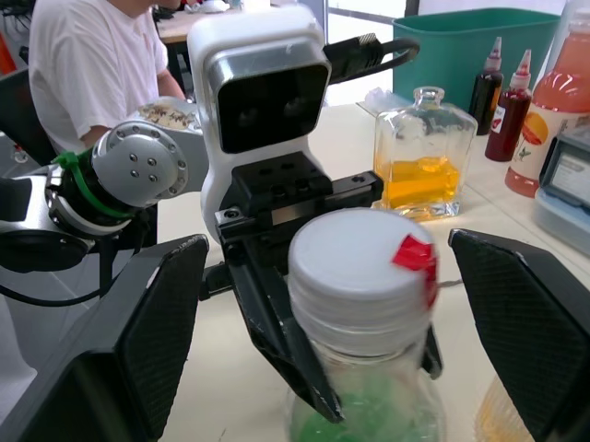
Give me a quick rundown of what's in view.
A second robot arm with a white camera mount and black gripper is reaching toward a white-capped clear container holding something green, between the black fingers at the frame edges. Behind it on a pale table are a glass bottle of orange liquid, two small dark bottles with pointed tips and a bigger bottle of pinkish-orange drink, with a green bin further back. Someone in a white T-shirt is at the upper left.
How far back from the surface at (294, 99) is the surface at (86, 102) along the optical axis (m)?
Roughly 0.662 m
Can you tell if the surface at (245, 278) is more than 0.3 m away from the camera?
No
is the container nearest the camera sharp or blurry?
A bit blurry.
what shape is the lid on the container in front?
It's round, like a short cylinder with a flat top.
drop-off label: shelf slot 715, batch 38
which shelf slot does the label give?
The label gives shelf slot 715.
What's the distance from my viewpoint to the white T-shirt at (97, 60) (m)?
Roughly 0.787 m
